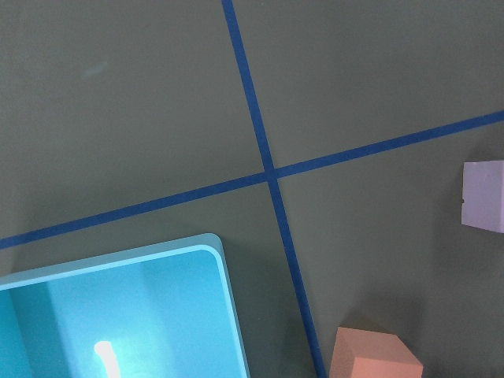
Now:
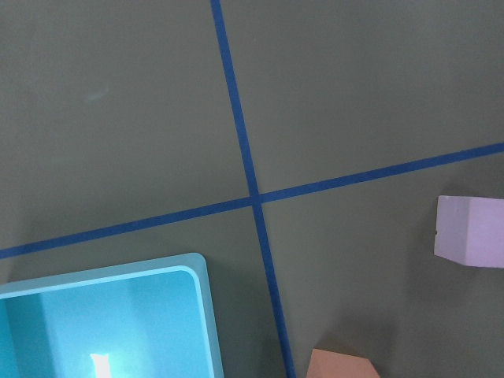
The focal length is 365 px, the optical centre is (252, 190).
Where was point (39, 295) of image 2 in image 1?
[46, 284]
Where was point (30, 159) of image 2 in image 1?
[28, 141]
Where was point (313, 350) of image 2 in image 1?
[339, 329]
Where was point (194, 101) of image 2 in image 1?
[201, 72]
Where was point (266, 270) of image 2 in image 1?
[285, 248]
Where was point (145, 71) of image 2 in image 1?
[146, 40]
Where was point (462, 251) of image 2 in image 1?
[495, 219]
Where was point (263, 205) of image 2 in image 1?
[279, 180]
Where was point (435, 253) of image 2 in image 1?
[463, 223]
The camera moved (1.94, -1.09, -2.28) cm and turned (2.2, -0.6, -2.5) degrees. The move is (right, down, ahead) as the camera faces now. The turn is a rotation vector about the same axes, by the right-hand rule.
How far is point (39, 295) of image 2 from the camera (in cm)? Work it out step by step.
In image 1: (46, 284)
Lens distortion: small
With the camera's turn undone = (46, 284) rotated by (-2.2, 0.6, 2.5) degrees = (45, 289)
Parallax in x = 45 − 39 = 6 px, too small to triangulate
Estimated depth ≈ 39.1 cm
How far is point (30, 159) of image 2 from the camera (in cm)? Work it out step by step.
In image 1: (28, 141)
Lens distortion: small
With the camera's turn undone = (28, 141) rotated by (-2.2, 0.6, 2.5) degrees = (36, 146)
Parallax in y = 146 − 159 = -13 px
Pixels from centre = 146 − 190 = -44 px
Depth = (focal length × move down − pixels from centre × move ahead) ÷ parallax = (365 × (-1.09) − (-44) × (-2.28)) ÷ (-13) = (-397.85 − 100.32) ÷ (-13) = -498.17 ÷ (-13) = 38.3 cm
